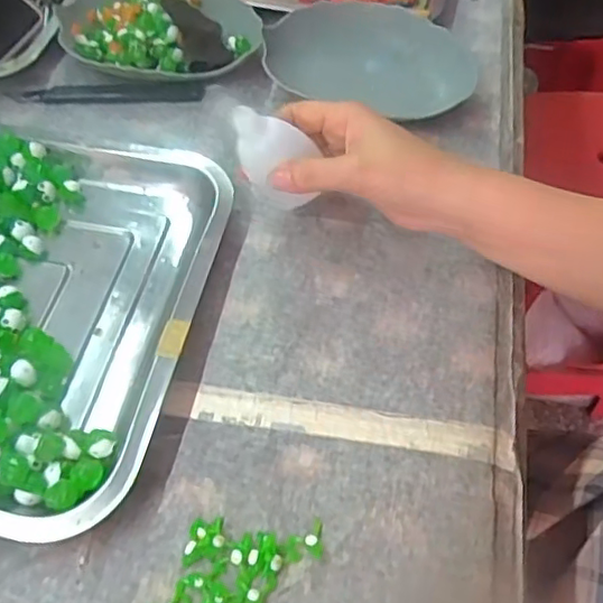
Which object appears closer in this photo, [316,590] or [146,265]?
[316,590]

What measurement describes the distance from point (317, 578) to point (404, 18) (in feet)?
1.37

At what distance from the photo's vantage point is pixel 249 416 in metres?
0.37

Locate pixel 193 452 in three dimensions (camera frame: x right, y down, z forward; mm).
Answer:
(-60, 83, 356)

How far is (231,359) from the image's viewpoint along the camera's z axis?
0.39m

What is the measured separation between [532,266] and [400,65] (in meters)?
0.22

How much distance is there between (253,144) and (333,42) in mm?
199

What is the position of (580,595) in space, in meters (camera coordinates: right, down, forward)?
(0.168, 0.178, 0.390)

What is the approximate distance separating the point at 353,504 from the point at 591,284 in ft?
0.64

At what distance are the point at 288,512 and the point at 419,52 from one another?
1.203 feet

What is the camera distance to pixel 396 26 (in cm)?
50.8

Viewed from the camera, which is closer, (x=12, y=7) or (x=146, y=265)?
(x=146, y=265)

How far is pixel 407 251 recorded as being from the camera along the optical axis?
42.5 cm

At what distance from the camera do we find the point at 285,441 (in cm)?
35.9

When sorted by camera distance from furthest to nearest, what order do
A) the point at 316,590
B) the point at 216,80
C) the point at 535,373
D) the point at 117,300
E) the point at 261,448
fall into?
the point at 535,373 > the point at 216,80 > the point at 117,300 > the point at 261,448 > the point at 316,590

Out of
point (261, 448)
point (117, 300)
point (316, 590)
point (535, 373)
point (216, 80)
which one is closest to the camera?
point (316, 590)

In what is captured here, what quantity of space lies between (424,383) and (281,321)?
9.4 cm

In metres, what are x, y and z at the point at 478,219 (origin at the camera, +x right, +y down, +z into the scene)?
(0.105, -0.049, 0.375)

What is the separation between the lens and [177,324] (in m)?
0.38

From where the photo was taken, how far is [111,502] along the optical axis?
0.32 metres

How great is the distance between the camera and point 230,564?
32.3 cm

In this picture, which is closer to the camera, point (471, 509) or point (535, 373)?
point (471, 509)

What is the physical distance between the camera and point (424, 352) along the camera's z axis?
0.39 metres
